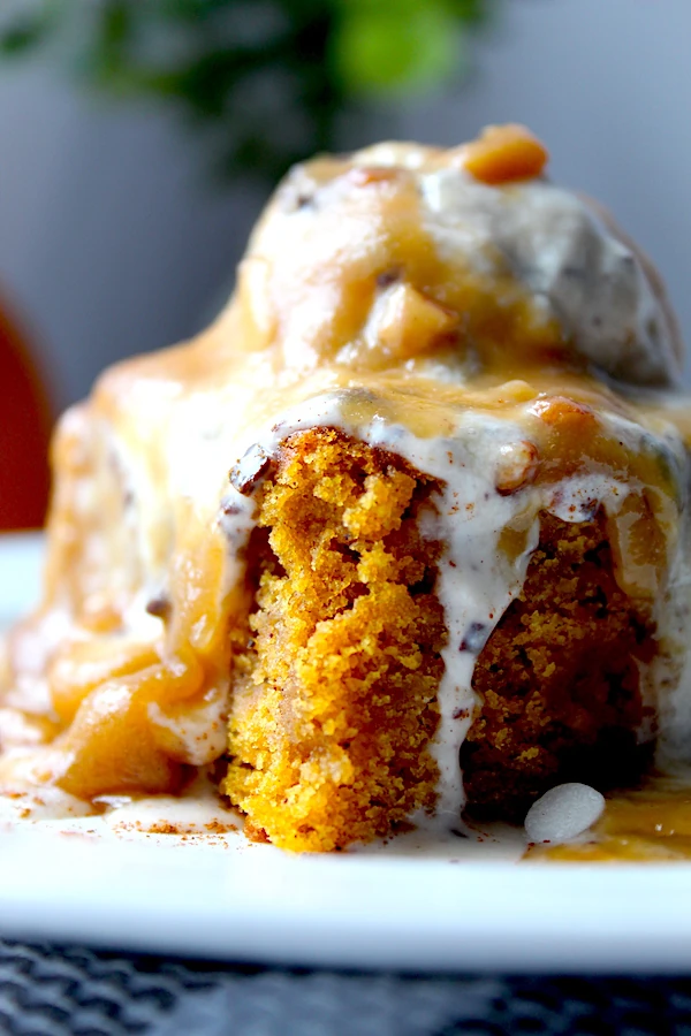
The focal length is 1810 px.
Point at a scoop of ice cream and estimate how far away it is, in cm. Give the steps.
Position in the image: (447, 263)
Endpoints: (250, 245), (661, 287)
Size in pixels = sqrt((661 - 250)**2 + (287 - 245)**2) = 413 px
Real size ~ 5.2 cm
Distance from the camera = focal length * real size / size in pixels = 1810 * 5.2 / 413 = 22.8 cm
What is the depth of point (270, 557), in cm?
20.6
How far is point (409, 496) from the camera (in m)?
0.20
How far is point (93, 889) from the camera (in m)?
0.17
